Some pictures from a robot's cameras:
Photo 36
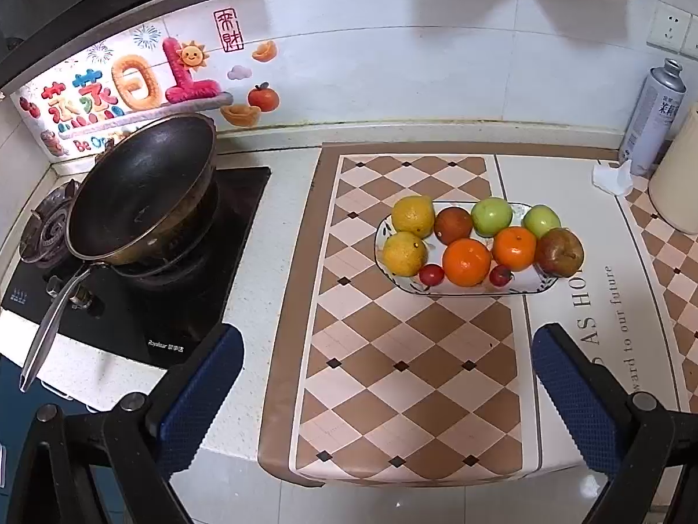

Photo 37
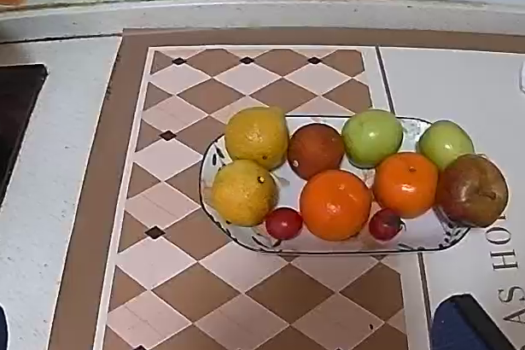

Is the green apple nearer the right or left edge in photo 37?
right

